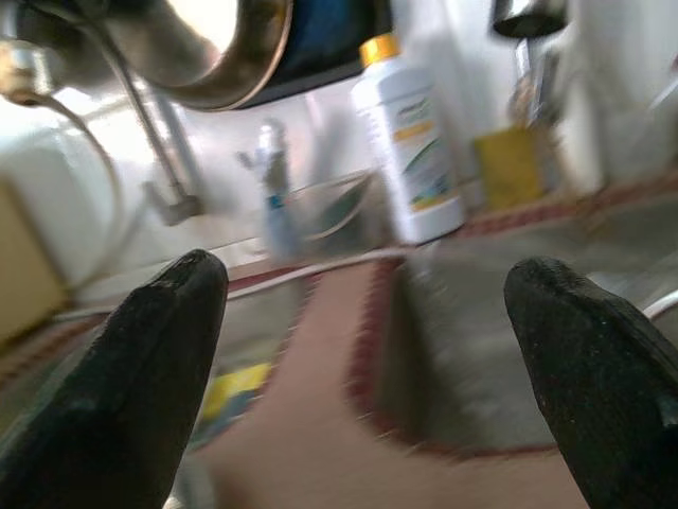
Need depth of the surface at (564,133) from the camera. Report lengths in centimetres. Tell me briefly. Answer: The surface at (564,133) sits 46 centimetres from the camera.
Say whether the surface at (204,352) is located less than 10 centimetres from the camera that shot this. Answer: yes
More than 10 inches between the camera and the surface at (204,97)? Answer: yes
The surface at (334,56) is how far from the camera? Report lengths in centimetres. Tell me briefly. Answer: In this image, the depth of the surface at (334,56) is roughly 50 centimetres.
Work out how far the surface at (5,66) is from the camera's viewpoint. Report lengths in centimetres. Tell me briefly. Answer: The surface at (5,66) appears at a camera distance of 39 centimetres.
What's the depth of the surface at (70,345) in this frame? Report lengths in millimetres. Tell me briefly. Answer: Along the camera's viewing axis, the surface at (70,345) is 610 millimetres out.
